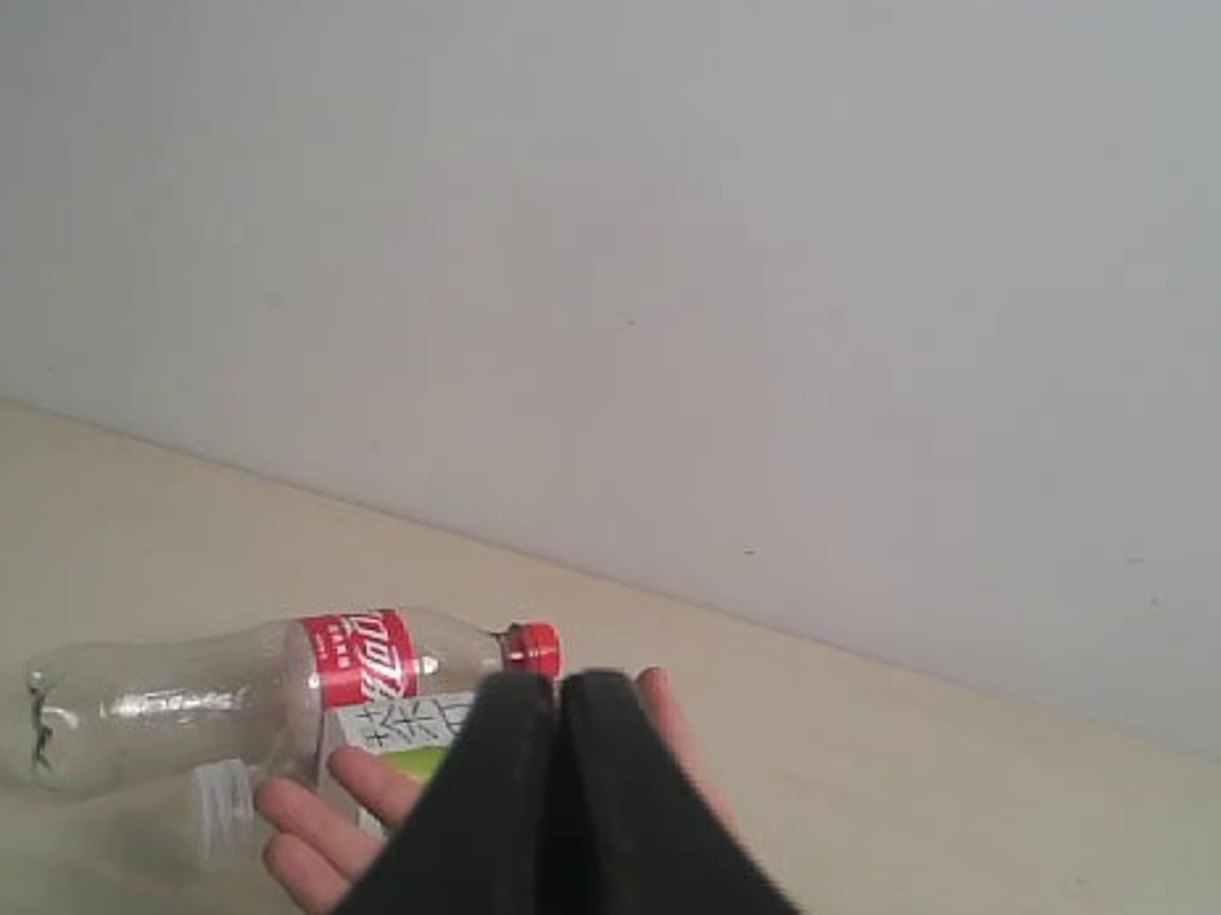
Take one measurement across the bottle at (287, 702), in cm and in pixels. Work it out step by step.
Real size: about 23.6 cm
Opposite edges: (32, 733), (558, 671)
Size in pixels = sqrt((558 - 32)^2 + (733 - 671)^2) = 530 px
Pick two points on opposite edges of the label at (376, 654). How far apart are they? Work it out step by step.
Real size: about 4.3 cm
Opposite edges: (318, 663), (412, 650)
Size in pixels = sqrt((412 - 318)^2 + (663 - 650)^2) = 95 px
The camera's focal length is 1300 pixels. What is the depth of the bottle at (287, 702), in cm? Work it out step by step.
Distance from the camera = focal length * real size / size in pixels = 1300 * 23.6 / 530 = 57.9 cm
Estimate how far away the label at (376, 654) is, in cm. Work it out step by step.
Distance from the camera = focal length * real size / size in pixels = 1300 * 4.3 / 95 = 58.8 cm
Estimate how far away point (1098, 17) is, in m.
0.606
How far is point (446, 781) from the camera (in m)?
0.094
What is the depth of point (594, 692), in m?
0.111
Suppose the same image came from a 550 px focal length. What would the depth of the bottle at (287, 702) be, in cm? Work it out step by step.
Distance from the camera = focal length * real size / size in pixels = 550 * 23.6 / 530 = 24.5 cm
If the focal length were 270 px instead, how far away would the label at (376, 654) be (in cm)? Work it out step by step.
Distance from the camera = focal length * real size / size in pixels = 270 * 4.3 / 95 = 12.2 cm
